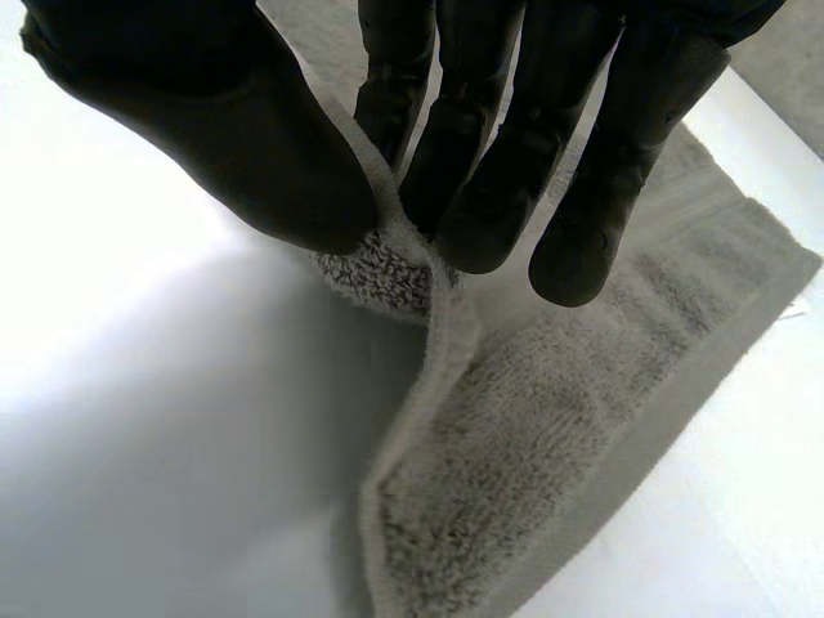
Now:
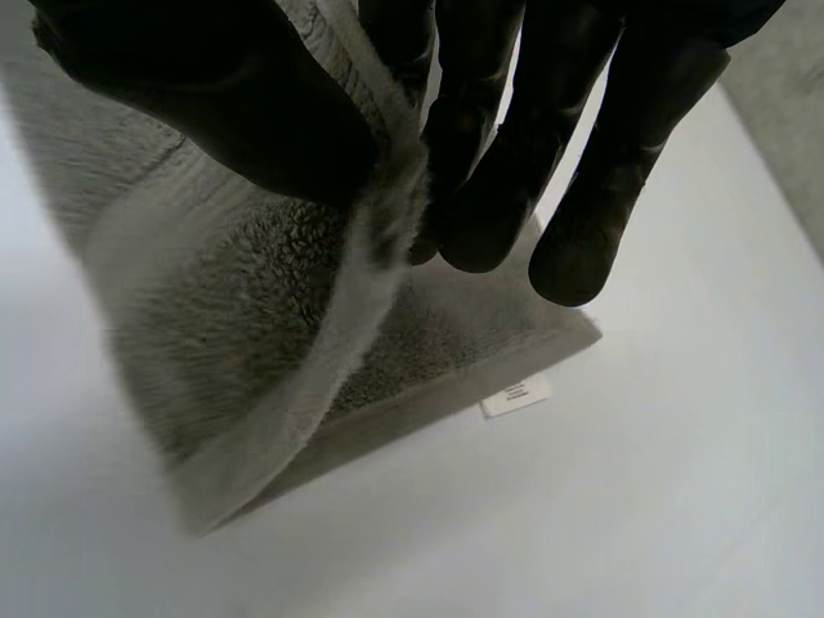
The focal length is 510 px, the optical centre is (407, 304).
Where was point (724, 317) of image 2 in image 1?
out of view
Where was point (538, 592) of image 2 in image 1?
out of view
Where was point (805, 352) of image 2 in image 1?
out of view
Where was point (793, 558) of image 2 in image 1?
out of view
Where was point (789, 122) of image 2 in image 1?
out of view
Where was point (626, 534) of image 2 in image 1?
out of view
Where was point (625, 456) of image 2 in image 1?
out of view
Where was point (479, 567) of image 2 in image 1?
out of view
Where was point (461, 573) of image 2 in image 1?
out of view
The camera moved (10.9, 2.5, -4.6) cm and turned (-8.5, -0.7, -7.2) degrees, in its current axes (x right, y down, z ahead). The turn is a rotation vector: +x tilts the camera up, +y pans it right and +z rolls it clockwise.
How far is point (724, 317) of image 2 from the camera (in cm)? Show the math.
Match in image 1: out of view, so can't triangulate
Depth ≈ 42.5 cm
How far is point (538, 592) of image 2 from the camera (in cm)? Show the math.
Match in image 1: out of view, so can't triangulate
Depth ≈ 27.9 cm
